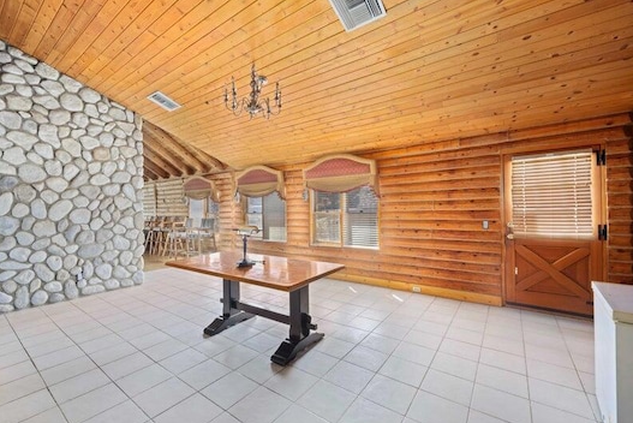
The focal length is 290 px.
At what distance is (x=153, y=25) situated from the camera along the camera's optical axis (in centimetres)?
304

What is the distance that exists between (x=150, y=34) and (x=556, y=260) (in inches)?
216

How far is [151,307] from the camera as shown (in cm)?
396

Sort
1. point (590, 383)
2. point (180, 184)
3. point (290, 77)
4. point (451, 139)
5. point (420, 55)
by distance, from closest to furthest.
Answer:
1. point (590, 383)
2. point (420, 55)
3. point (290, 77)
4. point (451, 139)
5. point (180, 184)

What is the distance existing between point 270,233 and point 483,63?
5169mm

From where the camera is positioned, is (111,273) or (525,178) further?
(111,273)

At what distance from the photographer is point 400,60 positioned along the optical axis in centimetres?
302

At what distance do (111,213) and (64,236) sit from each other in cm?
70

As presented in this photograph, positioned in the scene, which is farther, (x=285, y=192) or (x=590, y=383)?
(x=285, y=192)

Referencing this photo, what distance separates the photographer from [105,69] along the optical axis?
398cm

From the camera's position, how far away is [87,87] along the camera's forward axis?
4509mm

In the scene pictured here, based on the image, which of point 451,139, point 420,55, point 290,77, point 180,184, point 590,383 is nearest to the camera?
point 590,383

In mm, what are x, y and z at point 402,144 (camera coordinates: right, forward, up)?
(1342, 4650, 1049)

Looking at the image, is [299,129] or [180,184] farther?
[180,184]

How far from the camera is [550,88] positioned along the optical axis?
3.10m

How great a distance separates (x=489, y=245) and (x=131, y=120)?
6.09 m

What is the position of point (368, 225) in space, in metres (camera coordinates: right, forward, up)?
(0.91, 5.29, -0.24)

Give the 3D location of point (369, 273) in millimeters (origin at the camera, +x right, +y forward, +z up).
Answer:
(913, 5173, -1084)

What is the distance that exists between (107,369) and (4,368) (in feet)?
3.00

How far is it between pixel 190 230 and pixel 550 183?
744cm

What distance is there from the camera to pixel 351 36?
2.81 meters

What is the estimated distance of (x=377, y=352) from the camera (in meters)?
2.81

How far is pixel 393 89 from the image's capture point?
11.3 ft
